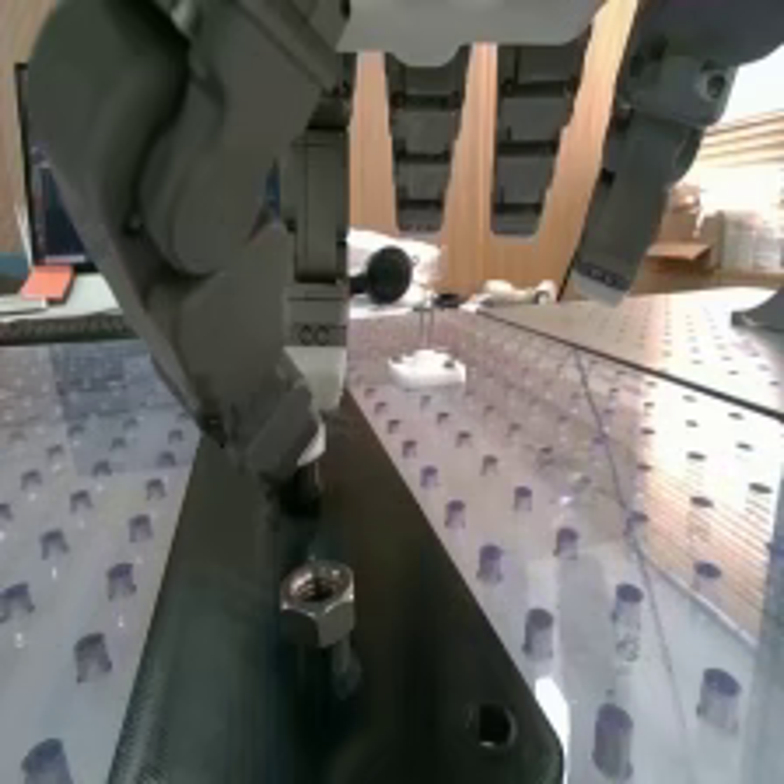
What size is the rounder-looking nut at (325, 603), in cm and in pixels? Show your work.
True size ≈ 1.2 cm
Edge pixels: (281, 603), (351, 603)
Size in the image = 351 − 281 = 70 px
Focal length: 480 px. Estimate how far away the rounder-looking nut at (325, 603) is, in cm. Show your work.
Depth = focal length × true size / size in the image = 480 × 1.2 / 70 = 8.2 cm
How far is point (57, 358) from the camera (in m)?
0.378
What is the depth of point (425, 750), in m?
0.075
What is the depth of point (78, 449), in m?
0.212
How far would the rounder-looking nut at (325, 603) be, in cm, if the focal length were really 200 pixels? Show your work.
Depth = focal length × true size / size in the image = 200 × 1.2 / 70 = 3.4 cm
